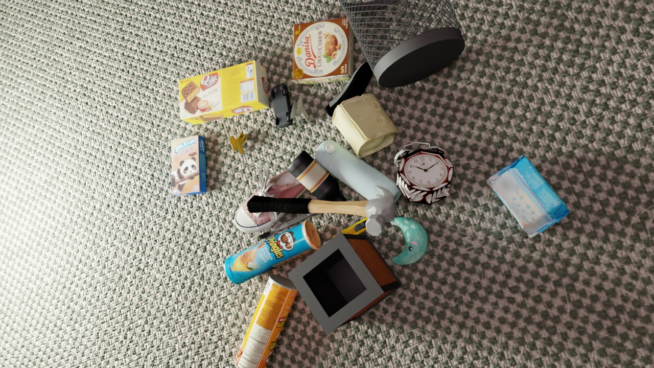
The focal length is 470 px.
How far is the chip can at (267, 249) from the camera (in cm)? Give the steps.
Opposite edges: (226, 274), (317, 231)
Real size parallel to the image plane ≈ 23.5 cm
Size in pixels = √((317 - 226)² + (274 - 231)²) = 101 px
Depth = focal length × real size / size in pixels = 470 × 23.5 / 101 = 109.4 cm
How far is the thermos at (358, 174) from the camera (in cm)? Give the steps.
Opposite edges: (318, 147), (397, 200)
Real size parallel to the image plane ≈ 21.1 cm
Size in pixels = √((397 - 318)² + (200 - 147)²) = 95 px
Depth = focal length × real size / size in pixels = 470 × 21.1 / 95 = 104.4 cm
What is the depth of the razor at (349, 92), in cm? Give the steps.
Opposite edges: (370, 68), (329, 116)
Real size parallel to the image plane ≈ 14.6 cm
Size in pixels = √((370 - 329)² + (116 - 68)²) = 63 px
Depth = focal length × real size / size in pixels = 470 × 14.6 / 63 = 108.9 cm
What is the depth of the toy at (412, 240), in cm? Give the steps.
Opposite edges: (403, 216), (403, 265)
Real size parallel to the image plane ≈ 10.4 cm
Size in pixels = 265 - 216 = 49 px
Depth = focal length × real size / size in pixels = 470 × 10.4 / 49 = 99.8 cm
